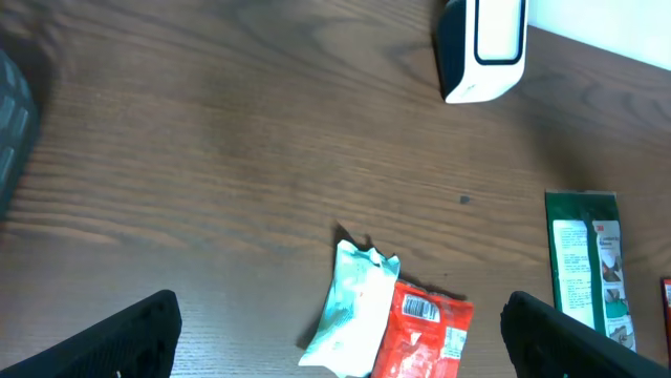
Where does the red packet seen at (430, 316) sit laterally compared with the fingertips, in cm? right 9.9
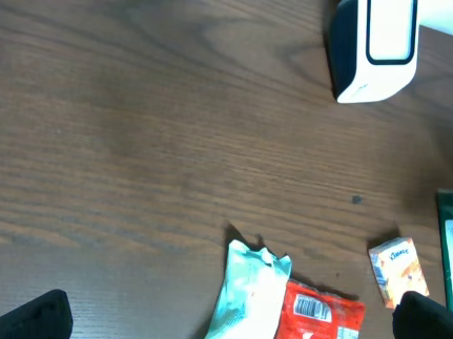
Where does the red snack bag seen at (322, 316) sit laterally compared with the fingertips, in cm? right 9.9
